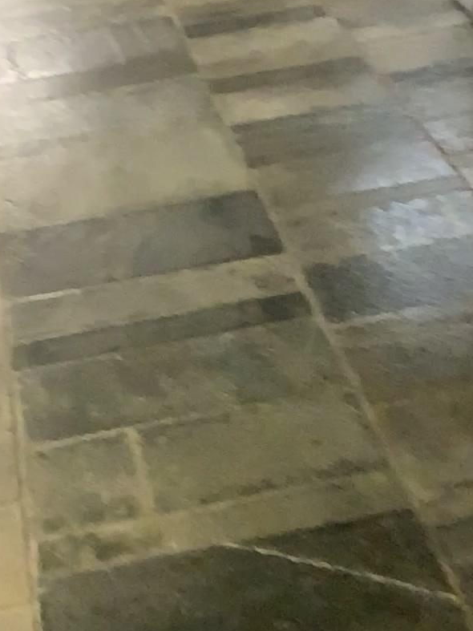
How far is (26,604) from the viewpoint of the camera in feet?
6.05

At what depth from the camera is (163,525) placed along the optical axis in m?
1.96

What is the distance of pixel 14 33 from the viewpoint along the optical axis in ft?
12.1

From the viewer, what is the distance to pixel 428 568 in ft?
6.07

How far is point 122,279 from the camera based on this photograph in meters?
2.55

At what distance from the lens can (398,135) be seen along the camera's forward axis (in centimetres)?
298

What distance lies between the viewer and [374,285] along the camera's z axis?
8.10 feet

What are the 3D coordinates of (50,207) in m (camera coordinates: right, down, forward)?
(-0.41, -0.24, 2.82)

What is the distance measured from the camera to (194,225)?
2.71 meters

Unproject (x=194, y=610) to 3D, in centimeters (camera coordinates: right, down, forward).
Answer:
(-6, 42, 182)

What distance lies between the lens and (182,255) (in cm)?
261
